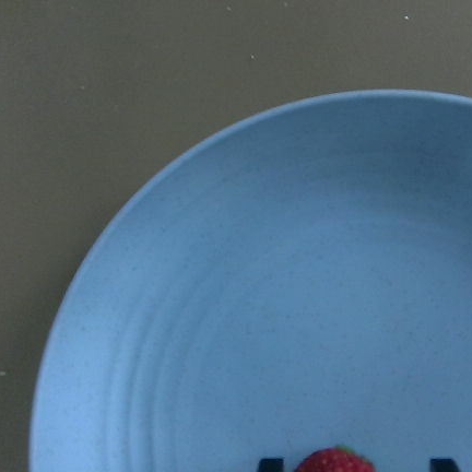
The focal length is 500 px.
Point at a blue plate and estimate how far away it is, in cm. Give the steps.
Location: (406, 278)
Edge pixels: (345, 93), (345, 443)
Size in the image = 443 − 93 = 350 px
Real size ≈ 11.5 cm
Depth = focal length × real size / size in the image = 500 × 11.5 / 350 = 16.4 cm
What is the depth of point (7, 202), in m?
0.218
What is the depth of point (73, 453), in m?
0.168
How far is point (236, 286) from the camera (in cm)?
17.9
